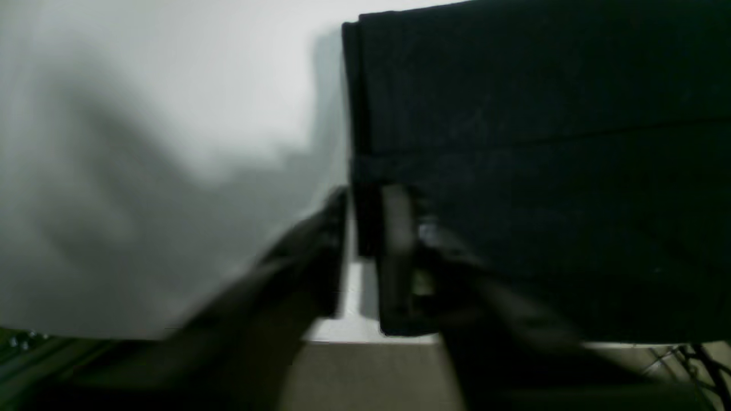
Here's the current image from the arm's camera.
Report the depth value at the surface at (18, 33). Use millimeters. The depth is 214 mm.
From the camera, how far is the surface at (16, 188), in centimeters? Maybe 23.2 cm.
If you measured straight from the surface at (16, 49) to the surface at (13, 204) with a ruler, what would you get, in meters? That's roughly 0.115 m.
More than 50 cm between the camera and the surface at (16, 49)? no
